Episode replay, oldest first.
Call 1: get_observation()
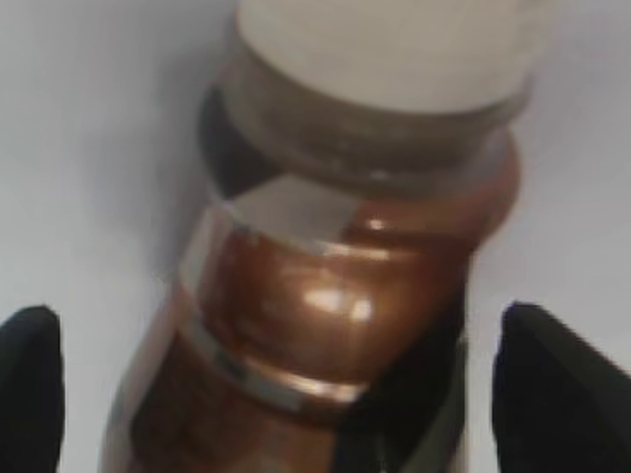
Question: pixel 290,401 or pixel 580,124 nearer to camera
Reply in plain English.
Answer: That would be pixel 290,401.

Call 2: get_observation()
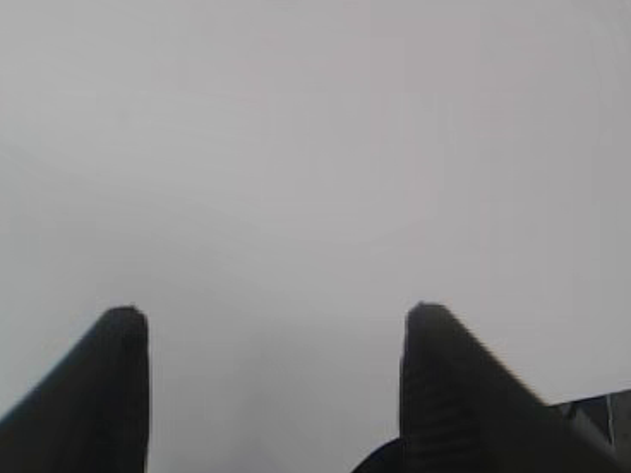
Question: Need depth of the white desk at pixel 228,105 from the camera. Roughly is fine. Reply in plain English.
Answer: Roughly 376 mm from the viewpoint.

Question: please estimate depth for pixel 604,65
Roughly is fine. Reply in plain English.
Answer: Roughly 411 mm.

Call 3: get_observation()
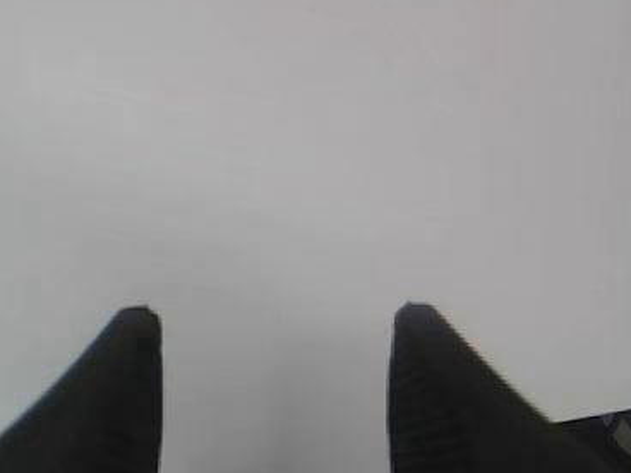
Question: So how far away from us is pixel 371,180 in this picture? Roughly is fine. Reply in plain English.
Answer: Looks like 390 mm.

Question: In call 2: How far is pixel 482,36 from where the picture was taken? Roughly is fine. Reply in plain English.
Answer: Its depth is about 397 mm.

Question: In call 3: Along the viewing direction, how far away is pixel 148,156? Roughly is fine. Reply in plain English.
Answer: 372 mm from the camera.

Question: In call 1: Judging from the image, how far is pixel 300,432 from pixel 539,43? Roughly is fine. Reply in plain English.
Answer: roughly 61 mm

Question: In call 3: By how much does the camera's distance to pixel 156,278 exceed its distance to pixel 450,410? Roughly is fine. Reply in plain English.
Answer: It's 285 mm farther away.

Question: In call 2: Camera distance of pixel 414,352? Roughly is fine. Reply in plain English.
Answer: It's roughly 112 mm from the lens.

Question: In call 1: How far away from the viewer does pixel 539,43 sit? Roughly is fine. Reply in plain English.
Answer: 116 mm or so.

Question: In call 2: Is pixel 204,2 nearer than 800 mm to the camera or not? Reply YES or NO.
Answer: YES.

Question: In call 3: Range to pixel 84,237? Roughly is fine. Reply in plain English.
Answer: It's 370 mm away.

